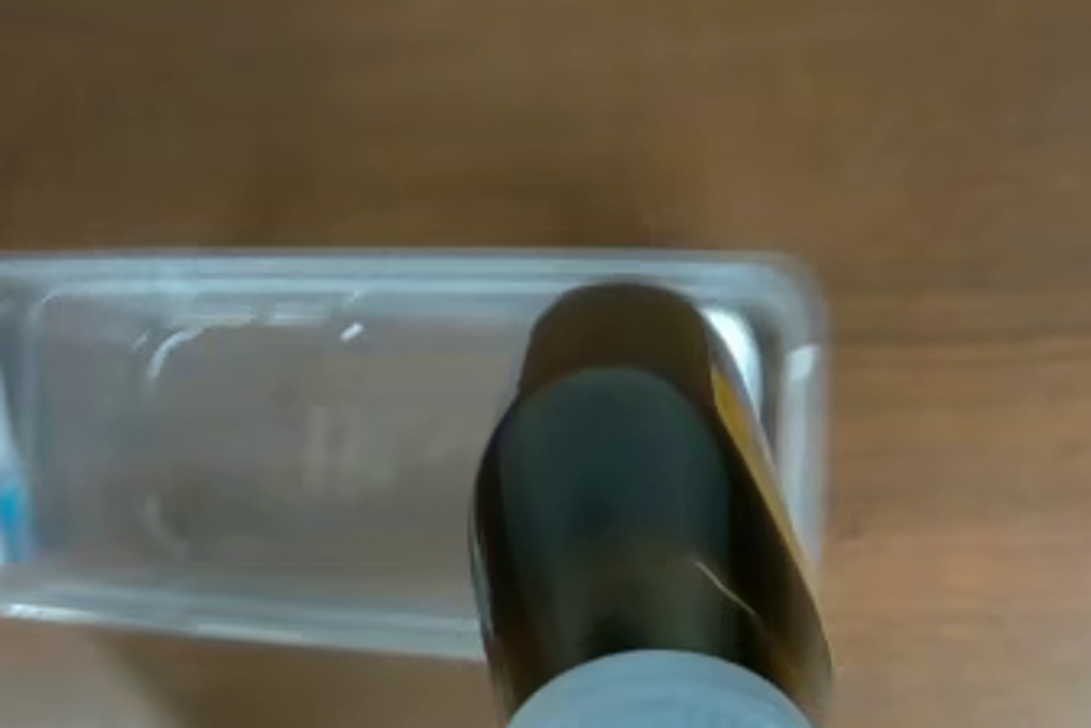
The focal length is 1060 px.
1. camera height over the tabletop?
About 17.0 inches.
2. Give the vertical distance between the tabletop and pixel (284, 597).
About 0.0 inches.
